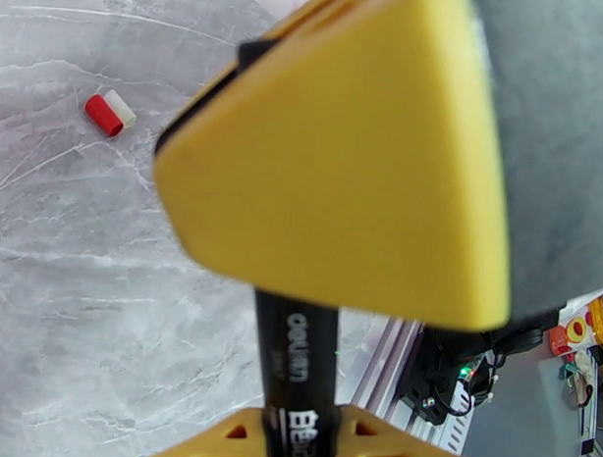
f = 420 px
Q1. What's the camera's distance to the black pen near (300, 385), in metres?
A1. 0.07

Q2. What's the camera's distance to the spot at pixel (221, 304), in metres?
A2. 0.30

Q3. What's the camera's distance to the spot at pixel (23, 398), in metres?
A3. 0.19

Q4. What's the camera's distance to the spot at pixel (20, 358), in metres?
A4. 0.20

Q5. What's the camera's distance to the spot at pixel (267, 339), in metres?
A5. 0.07

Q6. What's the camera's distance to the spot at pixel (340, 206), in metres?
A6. 0.04

